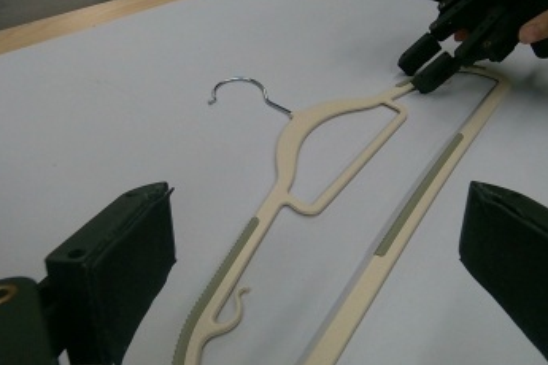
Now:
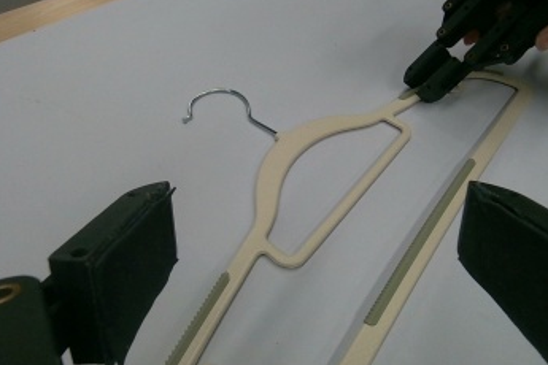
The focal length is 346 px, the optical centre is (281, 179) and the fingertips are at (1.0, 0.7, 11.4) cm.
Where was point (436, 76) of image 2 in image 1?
[428, 66]
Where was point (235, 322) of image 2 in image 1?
[265, 255]
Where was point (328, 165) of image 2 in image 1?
[336, 138]
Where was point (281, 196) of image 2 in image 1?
[298, 160]
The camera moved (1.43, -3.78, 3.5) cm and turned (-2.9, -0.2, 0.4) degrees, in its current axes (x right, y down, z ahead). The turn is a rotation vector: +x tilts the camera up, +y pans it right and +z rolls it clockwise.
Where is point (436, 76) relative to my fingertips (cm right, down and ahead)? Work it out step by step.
Same point in image 1: (428, 66)
Lens distortion: small
Corrected for the turn = (428, 66) rotated by (2.9, 0.2, -0.4) degrees = (431, 45)
Disparity in y = 45 - 76 = -31 px
Pixels from centre = 45 - 179 = -134 px
Depth = (focal length × move down - pixels from centre × move ahead) / disparity = (346 × (-3.78) - (-134) × 3.5) / (-31) = (-1307.88 - (-469)) / (-31) = -838.88 / (-31) = 27.1 cm
Right of the camera = (x - centre x) × depth / focal length = (436 - 281) × 27.1 / 346 = 12.1 cm
Down from the camera = (y - centre y) × depth / focal length = (76 - 179) × 27.1 / 346 = -8.1 cm
Offset = (right, down, depth) - fingertips = (12.1, -8.1, 27.1) - (1.0, 0.7, 11.4) = (11.1, -8.8, 15.7) cm
Would closing now pinch that exact spot? no
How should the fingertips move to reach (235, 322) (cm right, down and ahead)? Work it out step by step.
Same point in image 1: (265, 255)
Lens distortion: small
Corrected for the turn = (265, 255) rotated by (2.9, 0.2, -0.4) degrees = (267, 237)
Disparity in y = 237 - 322 = -85 px
Pixels from centre = 237 - 179 = 58 px
Depth = (focal length × move down - pixels from centre × move ahead) / disparity = (346 × (-3.78) - 58 × 3.5) / (-85) = (-1307.88 - 203) / (-85) = -1510.88 / (-85) = 17.8 cm
Right of the camera = (x - centre x) × depth / focal length = (235 - 281) × 17.8 / 346 = -2.4 cm
Down from the camera = (y - centre y) × depth / focal length = (322 - 179) × 17.8 / 346 = 7.4 cm
Offset = (right, down, depth) - fingertips = (-2.4, 7.4, 17.8) - (1.0, 0.7, 11.4) = (-3.4, 6.7, 6.4) cm
Would closing now pinch that exact spot? no
